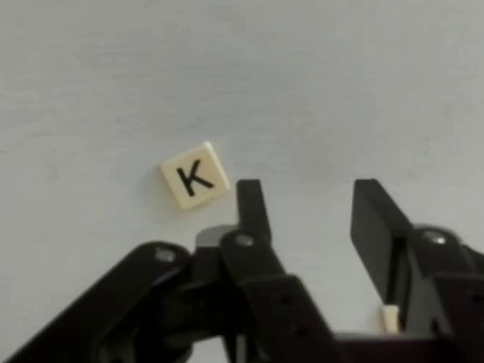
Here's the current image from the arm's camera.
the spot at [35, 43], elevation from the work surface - 0 centimeters
